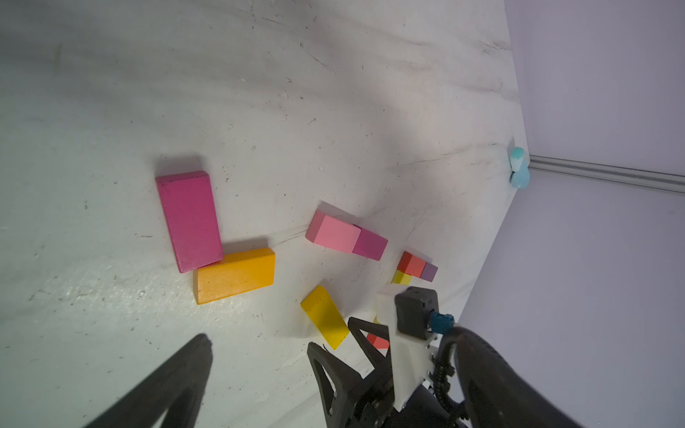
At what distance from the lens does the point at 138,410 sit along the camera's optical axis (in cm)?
6.1

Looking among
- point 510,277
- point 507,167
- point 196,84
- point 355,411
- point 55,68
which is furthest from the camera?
point 510,277

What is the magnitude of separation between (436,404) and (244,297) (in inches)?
7.48

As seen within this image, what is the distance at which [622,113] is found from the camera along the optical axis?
500 mm

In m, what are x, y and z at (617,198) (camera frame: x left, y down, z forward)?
(-0.708, -0.038, 0.650)

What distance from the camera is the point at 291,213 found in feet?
0.737

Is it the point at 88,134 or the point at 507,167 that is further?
the point at 507,167

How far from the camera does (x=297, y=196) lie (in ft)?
0.734

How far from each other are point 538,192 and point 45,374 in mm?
981

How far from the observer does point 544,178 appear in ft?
2.443

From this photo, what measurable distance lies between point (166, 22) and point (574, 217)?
92.2 centimetres

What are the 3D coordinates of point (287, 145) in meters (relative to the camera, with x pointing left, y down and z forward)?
(0.046, -0.054, 0.202)

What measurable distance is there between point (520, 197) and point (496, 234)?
5.83 inches

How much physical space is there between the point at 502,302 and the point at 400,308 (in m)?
0.680

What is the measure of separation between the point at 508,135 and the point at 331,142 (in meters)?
0.497

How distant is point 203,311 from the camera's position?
198 mm

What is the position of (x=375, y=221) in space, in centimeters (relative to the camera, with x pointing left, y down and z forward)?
(-4.1, 0.9, 31.5)

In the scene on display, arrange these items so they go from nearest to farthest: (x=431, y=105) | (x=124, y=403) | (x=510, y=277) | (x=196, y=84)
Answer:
(x=124, y=403)
(x=196, y=84)
(x=431, y=105)
(x=510, y=277)

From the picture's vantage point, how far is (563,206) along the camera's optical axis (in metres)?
0.705

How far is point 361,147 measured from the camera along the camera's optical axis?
0.849ft

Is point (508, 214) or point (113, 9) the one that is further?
point (508, 214)

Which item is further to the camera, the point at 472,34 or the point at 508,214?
the point at 508,214

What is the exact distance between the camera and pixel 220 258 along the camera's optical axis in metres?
0.178
